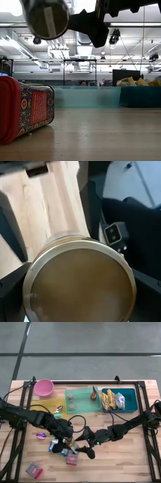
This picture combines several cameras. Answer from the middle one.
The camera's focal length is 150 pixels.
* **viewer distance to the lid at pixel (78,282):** 2.9 in.
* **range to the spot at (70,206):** 14.5 in.
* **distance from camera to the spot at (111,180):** 74.5 in.
